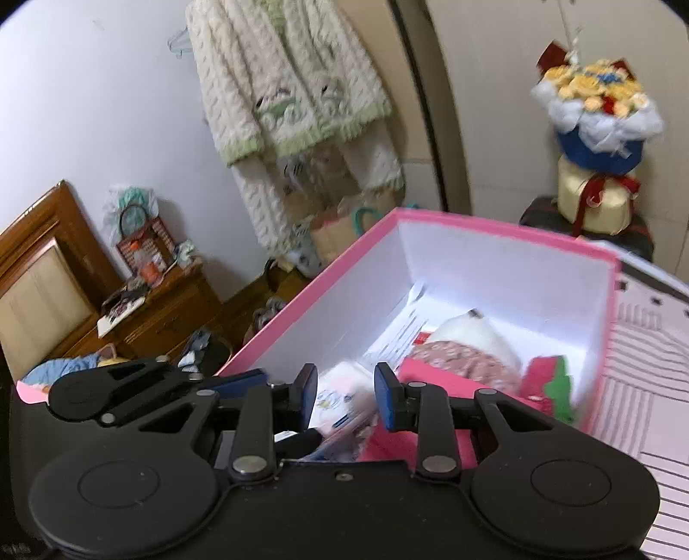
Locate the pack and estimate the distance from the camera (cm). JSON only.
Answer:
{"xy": [339, 398], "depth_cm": 20.2}

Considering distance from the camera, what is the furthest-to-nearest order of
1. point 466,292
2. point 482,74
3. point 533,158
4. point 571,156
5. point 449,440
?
point 533,158 > point 482,74 > point 571,156 > point 466,292 > point 449,440

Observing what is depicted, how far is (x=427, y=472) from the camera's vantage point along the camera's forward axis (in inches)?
2.15

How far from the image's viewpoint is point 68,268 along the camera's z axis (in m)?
0.89

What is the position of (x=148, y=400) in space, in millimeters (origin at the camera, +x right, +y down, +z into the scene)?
(-104, 54, 143)

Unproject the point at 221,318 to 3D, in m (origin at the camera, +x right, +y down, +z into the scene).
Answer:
(-0.464, 0.068, 1.163)

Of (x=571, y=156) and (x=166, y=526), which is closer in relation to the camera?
(x=166, y=526)

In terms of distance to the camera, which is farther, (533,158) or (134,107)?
(134,107)

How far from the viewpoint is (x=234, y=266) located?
1.54 m

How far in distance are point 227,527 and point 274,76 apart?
0.94 m

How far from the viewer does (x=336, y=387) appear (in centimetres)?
21.0

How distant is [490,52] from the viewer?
56.2 centimetres

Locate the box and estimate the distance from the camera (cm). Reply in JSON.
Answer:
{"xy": [495, 228], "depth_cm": 23.0}

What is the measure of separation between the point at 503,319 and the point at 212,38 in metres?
0.92

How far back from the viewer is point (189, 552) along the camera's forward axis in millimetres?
33

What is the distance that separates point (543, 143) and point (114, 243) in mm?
1516

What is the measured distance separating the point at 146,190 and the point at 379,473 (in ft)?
4.49

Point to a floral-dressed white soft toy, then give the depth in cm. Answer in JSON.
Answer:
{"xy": [469, 349], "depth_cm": 18.9}

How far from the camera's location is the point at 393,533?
1.57 inches

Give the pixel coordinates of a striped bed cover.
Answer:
[646,387]

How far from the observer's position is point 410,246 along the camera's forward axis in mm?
312
